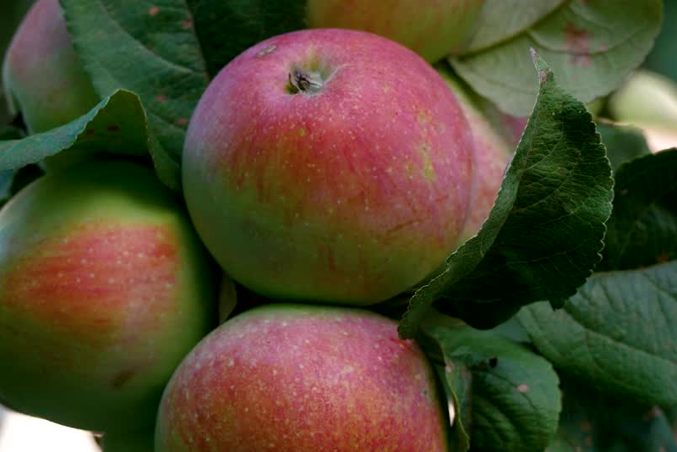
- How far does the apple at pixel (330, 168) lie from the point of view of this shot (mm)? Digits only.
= 366
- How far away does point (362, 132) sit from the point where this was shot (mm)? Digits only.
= 368
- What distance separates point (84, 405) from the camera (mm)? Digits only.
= 390
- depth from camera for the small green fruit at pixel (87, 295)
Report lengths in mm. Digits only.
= 382
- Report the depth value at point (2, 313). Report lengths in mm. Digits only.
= 387
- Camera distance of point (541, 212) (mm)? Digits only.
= 363
